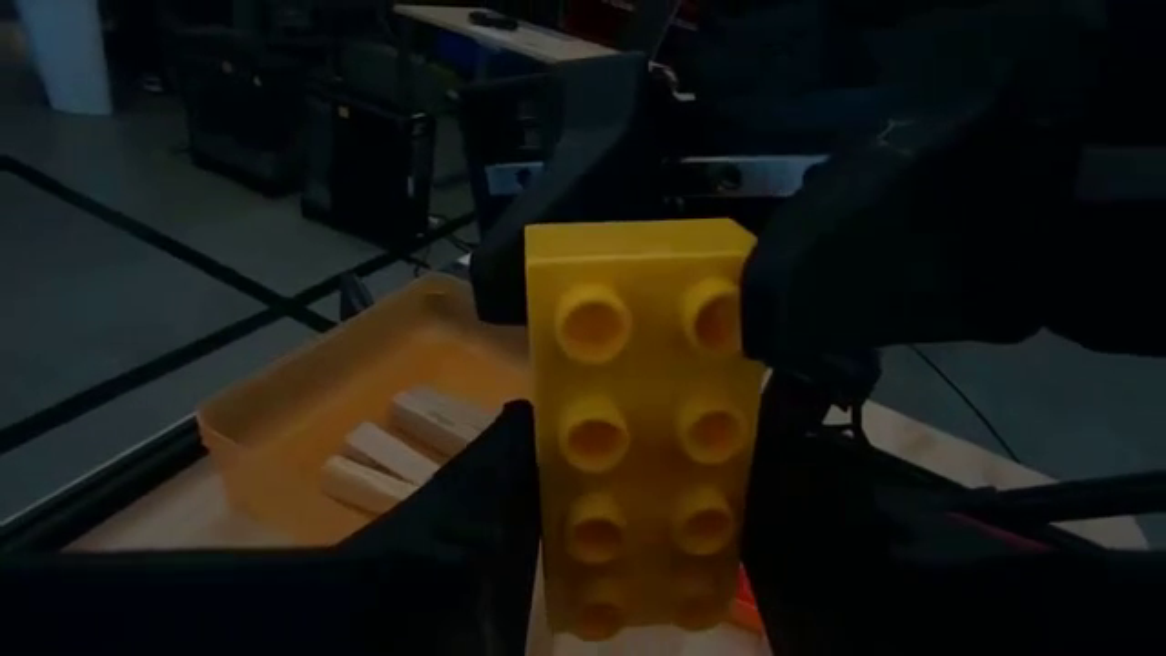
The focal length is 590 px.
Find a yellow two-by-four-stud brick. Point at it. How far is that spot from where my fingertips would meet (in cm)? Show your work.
Where the fingertips would meet: pixel (641, 436), depth ≈ 11.0 cm
Yellow two-by-four-stud brick: pixel (640, 420), depth ≈ 8.1 cm
Ahead = object depth − fingertip depth = 8.1 − 11.0 = -2.9 cm
Right of the fingertips ≈ -0.3 cm
Down from the fingertips ≈ -0.7 cm
Distance = √(ahead² + right² + down²) = √((-2.9)² + (-0.3)² + (-0.7)²) = 3.0 cm
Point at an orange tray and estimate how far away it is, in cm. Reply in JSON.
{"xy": [274, 410], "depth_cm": 41.4}
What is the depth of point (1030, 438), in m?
2.07
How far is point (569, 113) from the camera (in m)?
0.13
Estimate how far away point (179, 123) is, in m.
2.90
